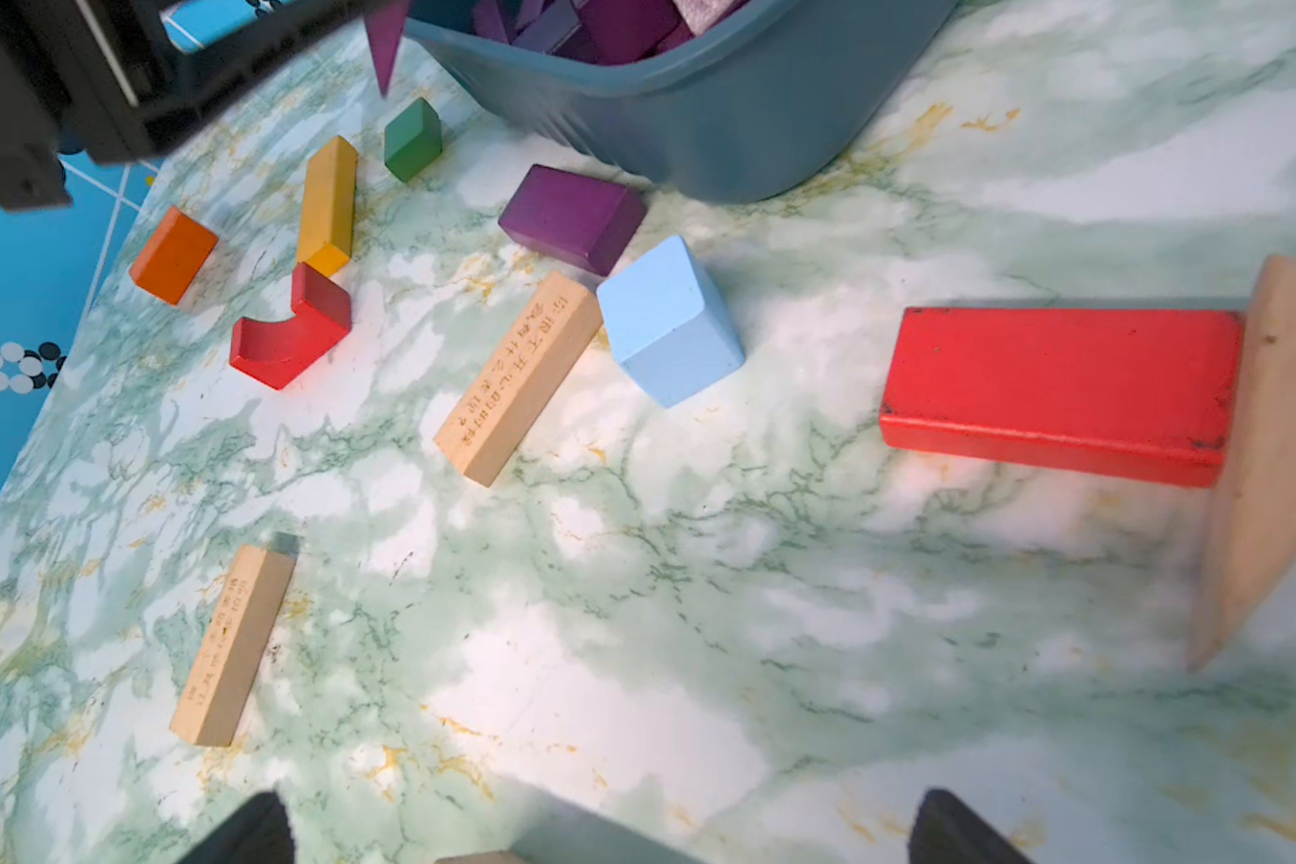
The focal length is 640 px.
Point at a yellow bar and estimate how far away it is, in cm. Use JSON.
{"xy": [328, 219], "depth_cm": 34.7}
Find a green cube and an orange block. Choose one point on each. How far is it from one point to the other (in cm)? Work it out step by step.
Green cube: pixel (416, 138), depth ≈ 32.6 cm
Orange block: pixel (175, 254), depth ≈ 45.1 cm
Gap across the image ≈ 20.4 cm
Depth gap = 45.1 − 32.6 = 12.5 cm
Total distance = √(gap across the image² + depth gap²) = √(20.4² + 12.5²) = 23.9 cm
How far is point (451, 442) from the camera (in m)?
0.23
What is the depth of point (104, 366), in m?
0.50
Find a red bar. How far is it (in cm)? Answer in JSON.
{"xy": [1078, 389], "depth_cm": 13.1}
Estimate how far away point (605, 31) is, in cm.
23.4
